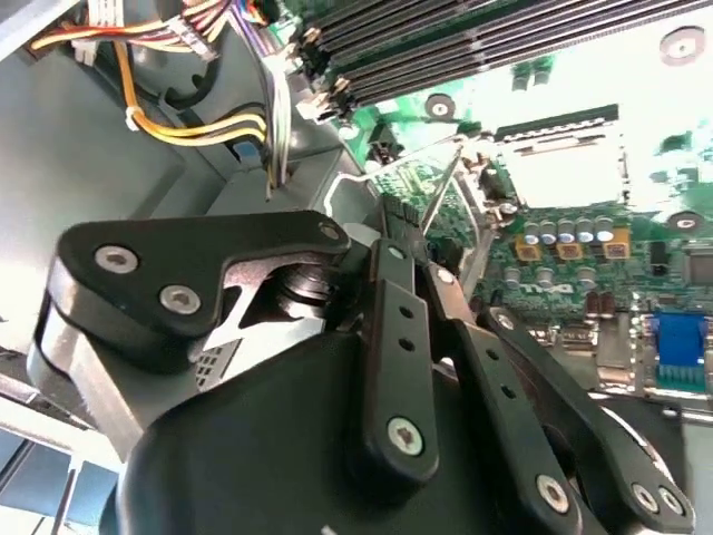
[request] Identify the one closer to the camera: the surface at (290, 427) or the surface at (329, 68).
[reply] Of the surface at (290, 427) and the surface at (329, 68), the lower depth value goes to the surface at (290, 427).
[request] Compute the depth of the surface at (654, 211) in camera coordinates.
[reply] The surface at (654, 211) is at a depth of 6.7 inches.
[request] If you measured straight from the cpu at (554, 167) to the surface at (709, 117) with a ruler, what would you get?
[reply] A string stretched from the cpu at (554, 167) to the surface at (709, 117) would measure 1.8 inches.
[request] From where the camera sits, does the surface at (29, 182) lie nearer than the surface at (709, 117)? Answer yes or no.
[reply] no
